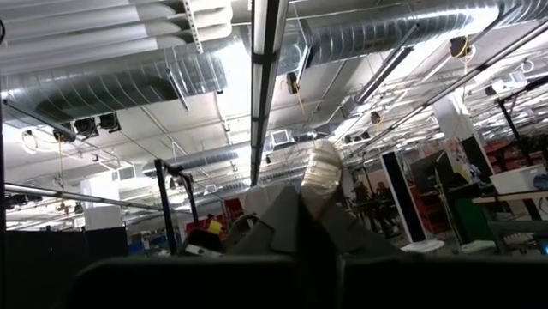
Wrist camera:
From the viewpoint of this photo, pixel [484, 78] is 4.60 m away.
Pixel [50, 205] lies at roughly 4.63 m from the camera.
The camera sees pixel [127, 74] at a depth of 2.29 m.
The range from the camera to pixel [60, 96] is 2.27 m.
